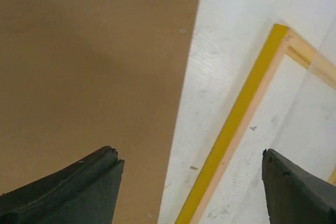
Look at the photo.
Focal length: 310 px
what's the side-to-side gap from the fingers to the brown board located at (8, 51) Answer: Something like 5.0 inches to the left.
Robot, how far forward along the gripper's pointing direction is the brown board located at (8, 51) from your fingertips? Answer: The brown board located at (8, 51): 3.3 inches.
